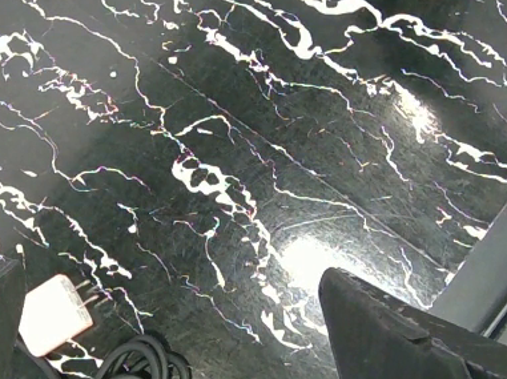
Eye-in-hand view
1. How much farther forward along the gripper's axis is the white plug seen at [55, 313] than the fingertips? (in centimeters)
~10 cm
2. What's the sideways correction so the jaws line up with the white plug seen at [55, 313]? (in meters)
0.08 m left
